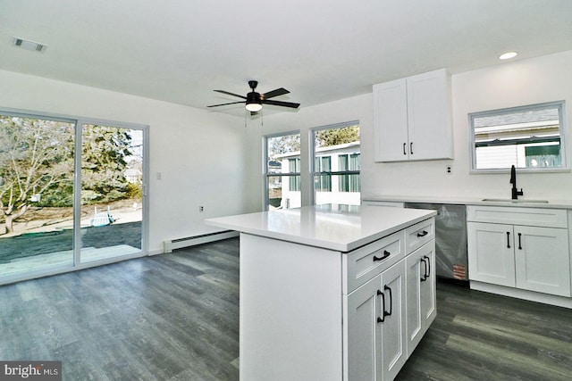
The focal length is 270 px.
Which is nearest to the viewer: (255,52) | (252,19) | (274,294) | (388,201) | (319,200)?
(274,294)

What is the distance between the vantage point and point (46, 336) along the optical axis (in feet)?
6.70

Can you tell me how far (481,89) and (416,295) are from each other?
9.43 feet

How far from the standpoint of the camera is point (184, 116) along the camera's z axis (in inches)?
190

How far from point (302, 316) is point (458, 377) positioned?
45.2 inches

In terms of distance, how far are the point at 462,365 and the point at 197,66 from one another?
3.64 metres

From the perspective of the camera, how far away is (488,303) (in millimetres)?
2541

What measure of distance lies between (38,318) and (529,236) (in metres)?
4.53

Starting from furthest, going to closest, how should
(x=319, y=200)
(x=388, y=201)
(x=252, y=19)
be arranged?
(x=319, y=200) → (x=388, y=201) → (x=252, y=19)

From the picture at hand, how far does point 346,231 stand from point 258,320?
662 millimetres

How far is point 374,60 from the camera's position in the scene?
3004 mm

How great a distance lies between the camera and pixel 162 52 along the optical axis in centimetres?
277

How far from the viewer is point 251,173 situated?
19.5ft

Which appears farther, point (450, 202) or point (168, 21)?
point (450, 202)

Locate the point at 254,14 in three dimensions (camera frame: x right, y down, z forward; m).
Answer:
(-0.26, -1.43, 2.16)

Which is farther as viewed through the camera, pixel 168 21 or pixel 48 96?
pixel 48 96

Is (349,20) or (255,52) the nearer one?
(349,20)

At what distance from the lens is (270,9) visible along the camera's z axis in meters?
2.09

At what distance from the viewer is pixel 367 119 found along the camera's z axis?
416 centimetres

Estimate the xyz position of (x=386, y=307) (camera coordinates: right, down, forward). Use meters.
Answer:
(0.52, 0.60, 1.37)

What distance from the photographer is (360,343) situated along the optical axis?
116 centimetres

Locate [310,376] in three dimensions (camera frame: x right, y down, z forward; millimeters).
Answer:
(108, 817, 1172)

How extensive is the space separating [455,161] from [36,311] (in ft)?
15.7
